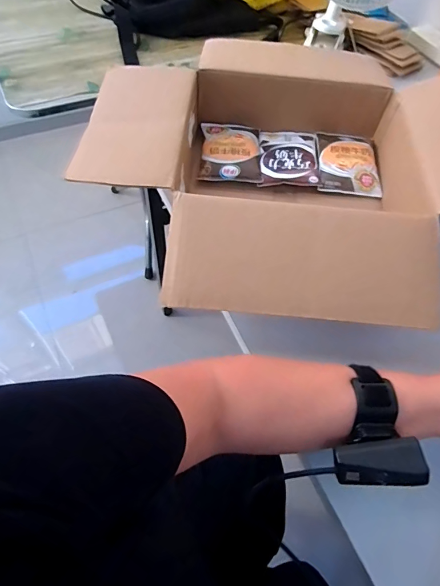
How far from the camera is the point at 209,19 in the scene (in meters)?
0.857

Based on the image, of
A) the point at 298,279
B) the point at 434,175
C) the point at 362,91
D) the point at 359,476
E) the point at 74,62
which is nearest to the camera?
the point at 359,476

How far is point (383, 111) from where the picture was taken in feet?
1.981

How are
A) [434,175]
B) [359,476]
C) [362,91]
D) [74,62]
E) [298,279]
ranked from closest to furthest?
[359,476]
[298,279]
[434,175]
[362,91]
[74,62]

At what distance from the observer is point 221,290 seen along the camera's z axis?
0.399 meters

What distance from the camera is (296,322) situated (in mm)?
452

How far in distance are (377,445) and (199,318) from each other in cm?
104.6

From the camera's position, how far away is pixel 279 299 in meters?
0.395

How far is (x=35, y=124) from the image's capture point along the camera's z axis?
5.549 feet

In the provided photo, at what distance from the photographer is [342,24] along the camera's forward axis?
0.793 metres

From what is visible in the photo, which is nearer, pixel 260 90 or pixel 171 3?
pixel 260 90

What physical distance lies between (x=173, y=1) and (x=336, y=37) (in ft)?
1.183

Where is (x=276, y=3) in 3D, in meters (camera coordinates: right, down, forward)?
(0.142, -0.729, 0.945)

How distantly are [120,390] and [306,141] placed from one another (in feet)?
1.713

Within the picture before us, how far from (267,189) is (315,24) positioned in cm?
46.0

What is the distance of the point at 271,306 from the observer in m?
0.392

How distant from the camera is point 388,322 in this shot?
0.384 meters

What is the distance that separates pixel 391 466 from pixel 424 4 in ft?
3.574

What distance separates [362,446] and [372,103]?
0.530m

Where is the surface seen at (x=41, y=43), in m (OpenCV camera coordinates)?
(-0.379, -0.531, 0.798)

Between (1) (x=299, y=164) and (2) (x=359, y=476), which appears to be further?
(1) (x=299, y=164)

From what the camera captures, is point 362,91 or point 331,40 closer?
point 362,91

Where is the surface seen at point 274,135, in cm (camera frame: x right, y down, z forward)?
(9.3, -26.8, 63.8)
